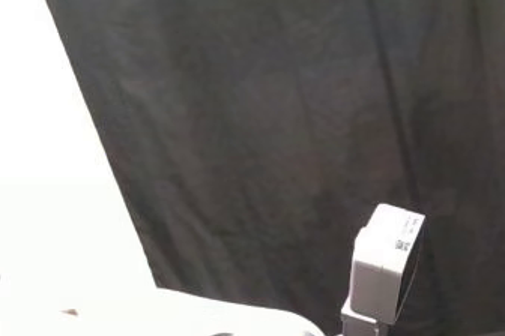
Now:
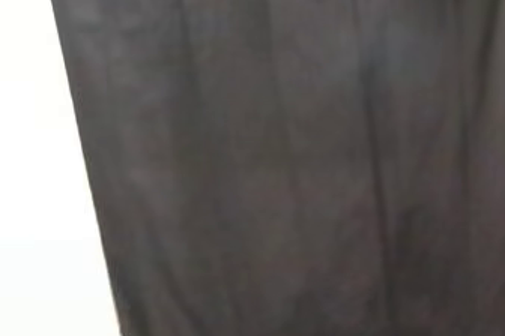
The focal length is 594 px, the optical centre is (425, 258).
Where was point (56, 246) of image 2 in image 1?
[74, 177]
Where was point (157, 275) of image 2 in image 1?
[171, 189]
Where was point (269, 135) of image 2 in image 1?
[262, 24]
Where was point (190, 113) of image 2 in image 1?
[175, 10]
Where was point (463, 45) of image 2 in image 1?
out of view
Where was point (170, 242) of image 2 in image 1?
[179, 153]
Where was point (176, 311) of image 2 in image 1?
[197, 223]
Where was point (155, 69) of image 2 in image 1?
out of view
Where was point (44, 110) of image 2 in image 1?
[33, 35]
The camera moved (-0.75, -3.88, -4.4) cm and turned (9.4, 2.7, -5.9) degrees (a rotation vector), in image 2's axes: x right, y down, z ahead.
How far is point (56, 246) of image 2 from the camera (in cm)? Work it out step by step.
Same point in image 1: (74, 177)
Lens distortion: small
With the camera's turn undone = (74, 177) rotated by (-9.4, -2.7, 5.9) degrees = (46, 236)
Disparity in x = 46 - 56 = -10 px
Pixels from centre = 46 - 425 = -379 px
Depth = (focal length * move right - pixels from centre * move ahead) / disparity = (594 * (-0.75) - (-379) * (-4.4)) / (-10) = (-445.5 - 1667.6) / (-10) = -2113.1 / (-10) = 211.3 cm
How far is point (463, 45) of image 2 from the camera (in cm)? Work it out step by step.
Same point in image 1: out of view, so can't triangulate
Estimated depth ~ 113.4 cm
